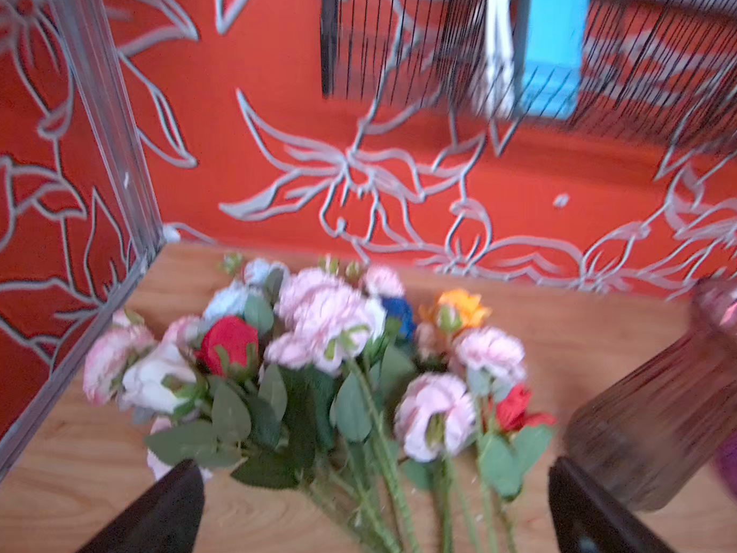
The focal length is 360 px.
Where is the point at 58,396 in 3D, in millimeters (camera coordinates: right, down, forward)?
(-348, 125, 410)

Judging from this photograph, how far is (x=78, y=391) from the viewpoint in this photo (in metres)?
0.380

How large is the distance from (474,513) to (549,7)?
427mm

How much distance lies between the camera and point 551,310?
1.843 feet

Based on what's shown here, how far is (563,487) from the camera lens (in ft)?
0.289

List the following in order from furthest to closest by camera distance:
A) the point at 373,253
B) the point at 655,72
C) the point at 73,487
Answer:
the point at 373,253
the point at 655,72
the point at 73,487

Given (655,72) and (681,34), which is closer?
(681,34)

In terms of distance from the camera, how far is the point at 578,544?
0.082 meters

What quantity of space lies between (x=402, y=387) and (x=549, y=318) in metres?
0.296

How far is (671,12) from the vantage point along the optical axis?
1.230 feet

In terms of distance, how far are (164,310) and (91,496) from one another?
0.206 meters

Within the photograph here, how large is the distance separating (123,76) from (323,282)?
0.359 metres

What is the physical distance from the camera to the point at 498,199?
0.538m

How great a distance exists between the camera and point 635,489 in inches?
13.22

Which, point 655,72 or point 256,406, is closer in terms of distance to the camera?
point 256,406

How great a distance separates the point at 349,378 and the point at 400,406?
58 mm

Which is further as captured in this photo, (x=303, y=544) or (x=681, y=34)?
(x=681, y=34)

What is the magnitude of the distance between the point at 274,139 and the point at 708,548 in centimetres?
63.8

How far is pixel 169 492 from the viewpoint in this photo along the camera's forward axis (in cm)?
8.2

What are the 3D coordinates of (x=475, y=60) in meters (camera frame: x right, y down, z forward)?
(0.091, -0.172, 0.303)

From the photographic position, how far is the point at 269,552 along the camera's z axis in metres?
0.305

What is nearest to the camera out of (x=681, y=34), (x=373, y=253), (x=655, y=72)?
(x=681, y=34)

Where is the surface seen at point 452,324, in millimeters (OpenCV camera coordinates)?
(91, 47, 386)
